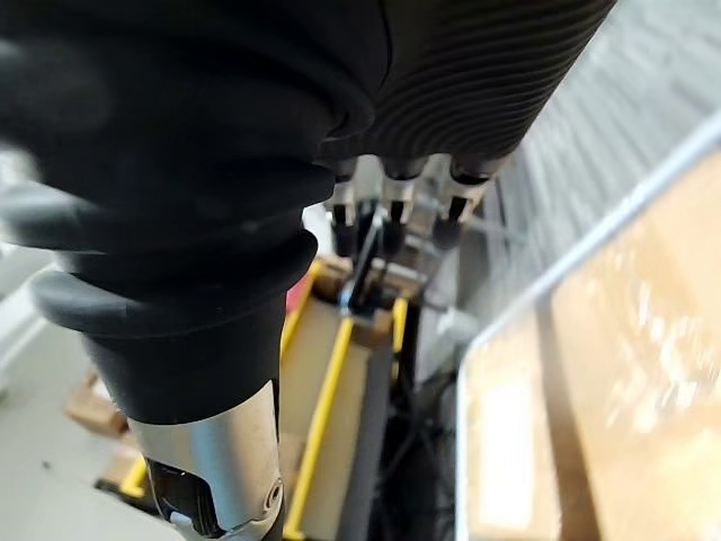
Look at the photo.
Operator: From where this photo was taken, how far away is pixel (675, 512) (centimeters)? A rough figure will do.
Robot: Roughly 13cm.
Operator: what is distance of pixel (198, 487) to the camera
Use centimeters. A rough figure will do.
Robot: Approximately 8cm.
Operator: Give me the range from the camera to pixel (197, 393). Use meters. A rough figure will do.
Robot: Somewhere near 0.07m.
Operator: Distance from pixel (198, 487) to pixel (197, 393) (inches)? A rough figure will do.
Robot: Just about 1in.
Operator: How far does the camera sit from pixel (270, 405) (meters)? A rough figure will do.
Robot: Roughly 0.09m.
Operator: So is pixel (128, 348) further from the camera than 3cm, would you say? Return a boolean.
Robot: True
